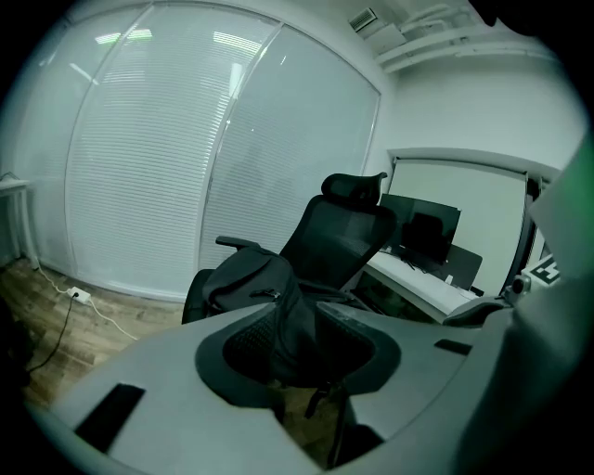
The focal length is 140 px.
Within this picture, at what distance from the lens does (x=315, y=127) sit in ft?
2.94

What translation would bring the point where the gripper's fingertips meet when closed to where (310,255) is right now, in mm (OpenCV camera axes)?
(51, 35, 529)

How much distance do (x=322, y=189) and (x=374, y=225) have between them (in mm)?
354

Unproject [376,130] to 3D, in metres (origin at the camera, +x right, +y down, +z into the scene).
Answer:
(0.813, -1.101, 1.133)

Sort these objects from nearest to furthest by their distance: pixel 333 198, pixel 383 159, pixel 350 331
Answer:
pixel 350 331 → pixel 333 198 → pixel 383 159

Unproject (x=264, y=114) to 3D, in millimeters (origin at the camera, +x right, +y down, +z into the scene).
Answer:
(-218, -792, 727)

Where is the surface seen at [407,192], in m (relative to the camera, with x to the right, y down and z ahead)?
(1.129, -0.452, 1.187)

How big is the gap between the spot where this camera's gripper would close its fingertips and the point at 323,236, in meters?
0.54

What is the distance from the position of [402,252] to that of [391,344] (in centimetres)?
126.2

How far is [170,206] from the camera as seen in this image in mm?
671

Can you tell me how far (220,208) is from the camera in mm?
820

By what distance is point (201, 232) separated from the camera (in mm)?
811

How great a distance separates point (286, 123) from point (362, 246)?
0.93m

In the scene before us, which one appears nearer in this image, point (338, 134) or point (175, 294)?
point (175, 294)

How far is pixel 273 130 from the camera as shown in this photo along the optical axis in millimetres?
791

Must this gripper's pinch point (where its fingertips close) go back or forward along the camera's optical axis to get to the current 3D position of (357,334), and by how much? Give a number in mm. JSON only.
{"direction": "back", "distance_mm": 52}

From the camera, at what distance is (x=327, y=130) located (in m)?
0.94

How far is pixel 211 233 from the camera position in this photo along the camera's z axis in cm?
84.2

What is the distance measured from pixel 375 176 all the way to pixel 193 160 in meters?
0.96

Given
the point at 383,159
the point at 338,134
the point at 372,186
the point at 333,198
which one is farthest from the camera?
the point at 383,159

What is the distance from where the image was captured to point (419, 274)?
27.97 inches

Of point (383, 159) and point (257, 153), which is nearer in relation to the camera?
point (257, 153)

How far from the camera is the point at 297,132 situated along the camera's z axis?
0.86m

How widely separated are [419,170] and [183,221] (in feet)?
6.79

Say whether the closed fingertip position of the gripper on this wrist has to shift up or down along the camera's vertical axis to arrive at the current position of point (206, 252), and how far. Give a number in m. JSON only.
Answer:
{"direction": "down", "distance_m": 0.060}

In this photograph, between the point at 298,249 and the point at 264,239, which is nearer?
the point at 298,249

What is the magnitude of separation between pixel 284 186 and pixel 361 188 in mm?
569
